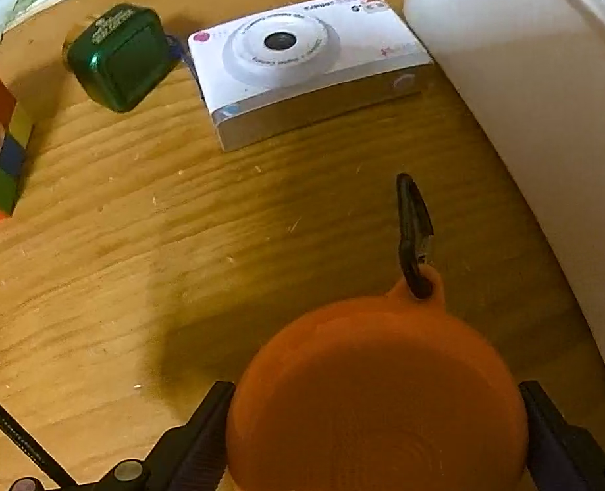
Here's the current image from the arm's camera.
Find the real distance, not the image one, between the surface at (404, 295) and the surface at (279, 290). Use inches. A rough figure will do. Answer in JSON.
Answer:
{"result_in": 2}
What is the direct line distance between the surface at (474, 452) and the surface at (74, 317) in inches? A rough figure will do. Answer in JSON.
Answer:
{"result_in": 6}
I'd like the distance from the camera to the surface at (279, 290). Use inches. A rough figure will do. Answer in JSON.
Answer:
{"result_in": 5}
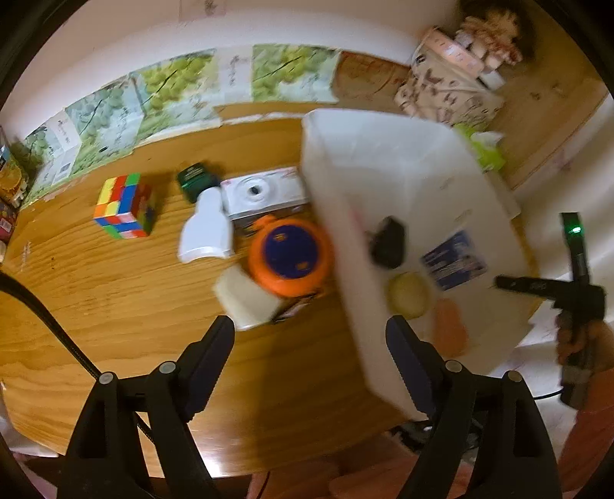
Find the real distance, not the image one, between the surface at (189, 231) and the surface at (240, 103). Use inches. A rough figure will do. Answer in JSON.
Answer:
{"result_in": 11}
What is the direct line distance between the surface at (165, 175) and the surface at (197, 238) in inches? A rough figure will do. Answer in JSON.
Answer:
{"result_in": 5}
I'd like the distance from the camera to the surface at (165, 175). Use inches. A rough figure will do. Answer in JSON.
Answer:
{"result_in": 10}
